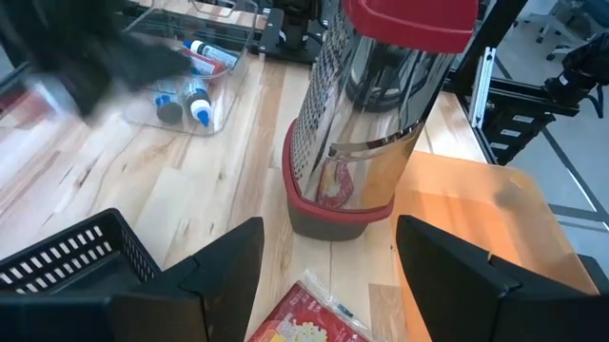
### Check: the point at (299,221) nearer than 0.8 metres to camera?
Yep.

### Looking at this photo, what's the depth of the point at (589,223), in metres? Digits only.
1.808

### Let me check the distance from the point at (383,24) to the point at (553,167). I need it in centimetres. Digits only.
256.0

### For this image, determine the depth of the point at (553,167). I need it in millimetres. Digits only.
2123

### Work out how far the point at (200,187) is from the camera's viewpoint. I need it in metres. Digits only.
0.386

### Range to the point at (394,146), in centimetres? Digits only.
25.8

